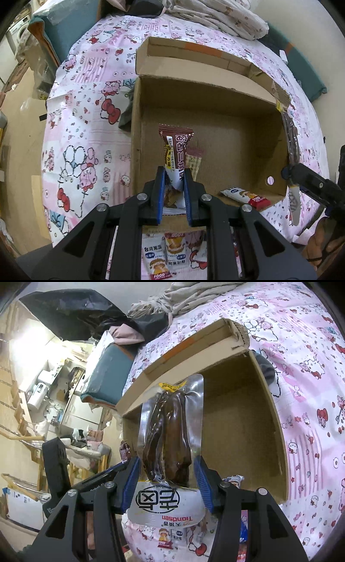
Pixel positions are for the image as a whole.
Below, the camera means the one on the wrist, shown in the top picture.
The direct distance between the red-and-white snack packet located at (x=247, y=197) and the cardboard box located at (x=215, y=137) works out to 5.2 in.
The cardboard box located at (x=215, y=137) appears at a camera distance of 10.2 in.
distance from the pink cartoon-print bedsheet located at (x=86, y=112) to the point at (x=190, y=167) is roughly 9.7 in
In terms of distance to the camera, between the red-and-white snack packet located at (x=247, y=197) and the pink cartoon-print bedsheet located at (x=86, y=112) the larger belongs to the pink cartoon-print bedsheet.
